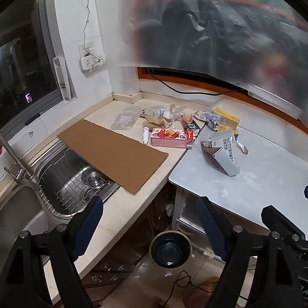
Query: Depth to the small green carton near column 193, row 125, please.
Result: Around 504 mm.
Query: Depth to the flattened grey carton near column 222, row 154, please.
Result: Around 353 mm.
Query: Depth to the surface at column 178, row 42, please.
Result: Around 417 mm.
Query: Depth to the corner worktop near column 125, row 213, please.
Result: Around 323 mm.
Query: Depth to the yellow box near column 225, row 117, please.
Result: Around 515 mm.
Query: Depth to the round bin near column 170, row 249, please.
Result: Around 840 mm.
